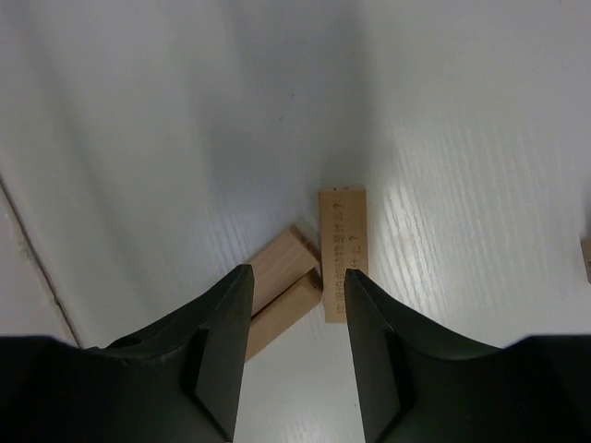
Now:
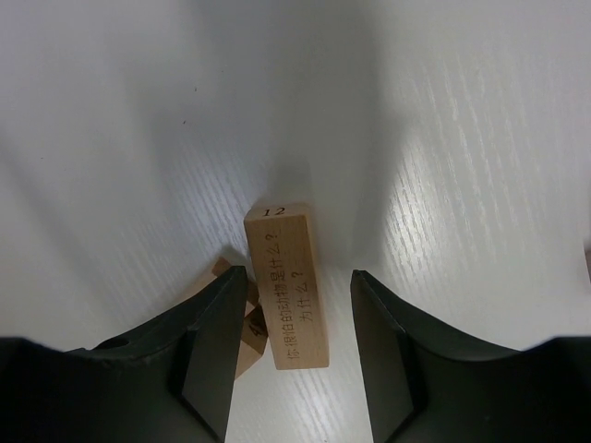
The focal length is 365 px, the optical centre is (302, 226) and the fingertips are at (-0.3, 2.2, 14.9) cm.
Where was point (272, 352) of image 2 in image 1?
[324, 305]
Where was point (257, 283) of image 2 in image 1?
[319, 245]
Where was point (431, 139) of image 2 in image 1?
[461, 143]
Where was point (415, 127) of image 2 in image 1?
[449, 133]
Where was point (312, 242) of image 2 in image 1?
[366, 215]
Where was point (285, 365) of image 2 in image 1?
[334, 318]
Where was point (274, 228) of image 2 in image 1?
[341, 199]
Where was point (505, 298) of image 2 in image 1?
[516, 279]
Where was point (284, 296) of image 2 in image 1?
[341, 256]
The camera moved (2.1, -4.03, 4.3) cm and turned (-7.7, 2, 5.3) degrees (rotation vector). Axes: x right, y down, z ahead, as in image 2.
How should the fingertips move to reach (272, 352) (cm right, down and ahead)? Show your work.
Match in image 1: (324, 305)
Lens distortion: small
With the camera's turn undone = (324, 305) rotated by (7.7, -2, -5.3) degrees = (316, 253)
Shift in y = 253 - 352 = -99 px
Pixels from centre = 253 - 226 = 27 px
Depth = (focal length · move down - pixels from centre · move ahead) / shift = (365 · (-4.03) - 27 · 4.3) / (-99) = (-1470.95 - 116.1) / (-99) = -1587.05 / (-99) = 16.0 cm
Right of the camera = (x - centre x) · depth / focal length = (272 - 302) · 16.0 / 365 = -1.3 cm
Down from the camera = (y - centre y) · depth / focal length = (352 - 226) · 16.0 / 365 = 5.5 cm
From the fingertips = (right, down, depth) - fingertips = (-1.3, 5.5, 16.0) - (-0.3, 2.2, 14.9) = (-1.0, 3.3, 1.1) cm
Between the fingers? no
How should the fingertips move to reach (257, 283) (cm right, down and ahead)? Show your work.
Match in image 1: (319, 245)
Lens distortion: small
With the camera's turn undone = (319, 245) rotated by (7.7, -2, -5.3) degrees = (306, 195)
Shift in y = 195 - 283 = -88 px
Pixels from centre = 195 - 226 = -31 px
Depth = (focal length · move down - pixels from centre · move ahead) / shift = (365 · (-4.03) - (-31) · 4.3) / (-88) = (-1470.95 - (-133.3)) / (-88) = -1337.65 / (-88) = 15.2 cm
Right of the camera = (x - centre x) · depth / focal length = (257 - 302) · 15.2 / 365 = -1.9 cm
Down from the camera = (y - centre y) · depth / focal length = (283 - 226) · 15.2 / 365 = 2.4 cm
From the fingertips = (right, down, depth) - fingertips = (-1.9, 2.4, 15.2) - (-0.3, 2.2, 14.9) = (-1.6, 0.2, 0.3) cm
Between the fingers? yes
